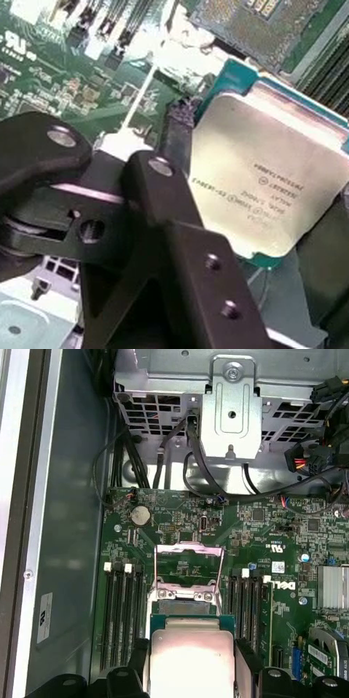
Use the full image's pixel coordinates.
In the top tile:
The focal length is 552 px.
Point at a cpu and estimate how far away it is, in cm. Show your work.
Pixel: (274, 177)
Edges: (193, 128), (327, 206)
Size in the image = √((327 - 193)² + (206 - 128)²) = 155 px
Actual size ≈ 4.3 cm
Distance from the camera = focal length × actual size / size in the image = 552 × 4.3 / 155 = 15.3 cm
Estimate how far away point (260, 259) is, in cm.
16.3
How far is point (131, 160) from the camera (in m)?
0.113
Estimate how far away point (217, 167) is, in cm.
14.4
